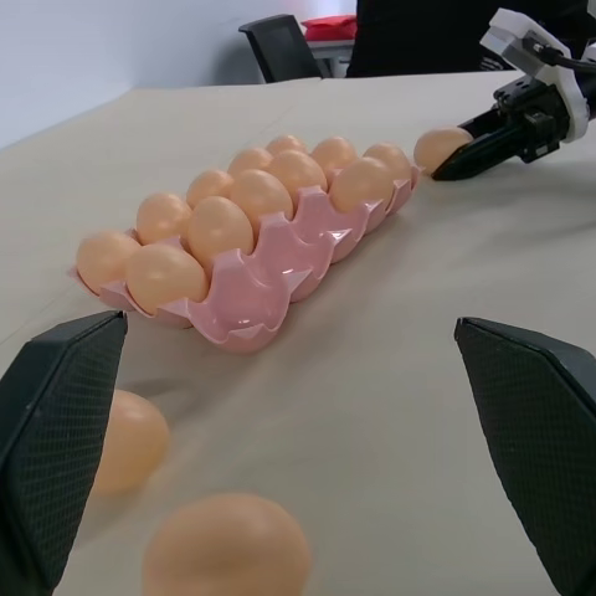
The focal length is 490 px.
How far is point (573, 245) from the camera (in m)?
0.300
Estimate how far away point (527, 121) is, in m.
0.361
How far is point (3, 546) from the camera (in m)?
0.060
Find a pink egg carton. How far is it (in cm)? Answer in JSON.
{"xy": [240, 317], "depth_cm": 24.2}
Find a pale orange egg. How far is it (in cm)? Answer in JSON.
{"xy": [104, 253], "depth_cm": 26.7}
